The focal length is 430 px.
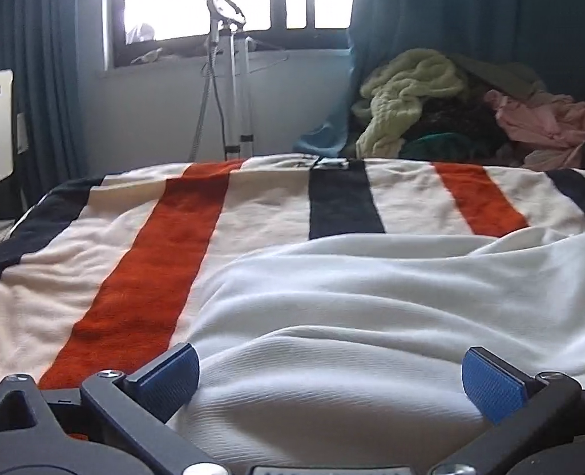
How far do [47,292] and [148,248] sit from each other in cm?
13.3

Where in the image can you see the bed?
(43, 308)

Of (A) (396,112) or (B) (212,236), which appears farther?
(A) (396,112)

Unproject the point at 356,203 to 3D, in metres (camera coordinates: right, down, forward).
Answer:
(0.091, -0.048, 0.596)

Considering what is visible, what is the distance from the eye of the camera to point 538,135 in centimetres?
122.4

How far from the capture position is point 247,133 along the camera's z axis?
67.48 inches

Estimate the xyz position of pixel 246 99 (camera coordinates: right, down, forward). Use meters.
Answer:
(-0.196, -0.564, 1.683)

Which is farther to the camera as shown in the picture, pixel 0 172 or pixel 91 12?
pixel 91 12

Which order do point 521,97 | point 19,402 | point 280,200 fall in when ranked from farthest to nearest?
point 521,97, point 280,200, point 19,402

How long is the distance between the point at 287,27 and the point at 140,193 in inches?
57.38

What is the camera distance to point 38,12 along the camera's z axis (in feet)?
4.712

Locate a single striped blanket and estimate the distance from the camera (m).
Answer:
(271, 205), 0.593 m

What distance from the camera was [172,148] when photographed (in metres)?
1.782

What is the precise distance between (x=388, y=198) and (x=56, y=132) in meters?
1.611

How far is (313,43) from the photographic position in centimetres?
173.2

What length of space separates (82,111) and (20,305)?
166.4 centimetres

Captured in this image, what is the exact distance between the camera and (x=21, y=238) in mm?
475

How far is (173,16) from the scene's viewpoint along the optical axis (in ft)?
5.623

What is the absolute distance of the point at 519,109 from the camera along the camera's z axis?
129.2 centimetres
